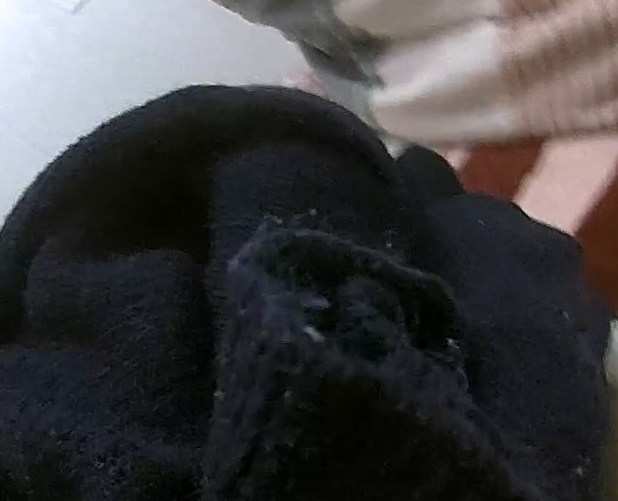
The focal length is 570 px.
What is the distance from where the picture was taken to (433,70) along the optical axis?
0.398 meters

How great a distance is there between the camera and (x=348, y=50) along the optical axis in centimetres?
48.7

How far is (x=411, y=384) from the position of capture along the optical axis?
6.1 centimetres

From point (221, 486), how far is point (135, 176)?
0.056 metres

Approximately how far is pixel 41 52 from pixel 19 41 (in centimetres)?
9.2

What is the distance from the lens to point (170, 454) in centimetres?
6.6

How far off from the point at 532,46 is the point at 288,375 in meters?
0.342

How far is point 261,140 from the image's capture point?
0.326 feet

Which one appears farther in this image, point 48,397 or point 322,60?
point 322,60

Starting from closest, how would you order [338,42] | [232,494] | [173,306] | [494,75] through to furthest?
[232,494]
[173,306]
[494,75]
[338,42]

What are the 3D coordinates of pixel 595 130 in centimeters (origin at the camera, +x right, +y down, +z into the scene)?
(17.5, -8.1, 31.3)

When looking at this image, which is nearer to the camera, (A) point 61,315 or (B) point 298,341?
(B) point 298,341

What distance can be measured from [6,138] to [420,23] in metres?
1.734

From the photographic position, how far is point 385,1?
0.405m

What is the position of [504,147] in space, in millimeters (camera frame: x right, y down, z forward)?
(132, -74, 366)

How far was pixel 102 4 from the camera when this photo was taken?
188.6 centimetres

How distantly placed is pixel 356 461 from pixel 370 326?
0.016 metres

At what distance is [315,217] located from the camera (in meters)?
0.091

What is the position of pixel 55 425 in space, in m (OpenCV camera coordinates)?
(-0.034, 0.023, 0.070)

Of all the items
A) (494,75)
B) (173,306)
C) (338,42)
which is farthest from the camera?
(338,42)

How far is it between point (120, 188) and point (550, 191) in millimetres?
273

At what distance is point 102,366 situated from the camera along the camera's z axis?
75mm
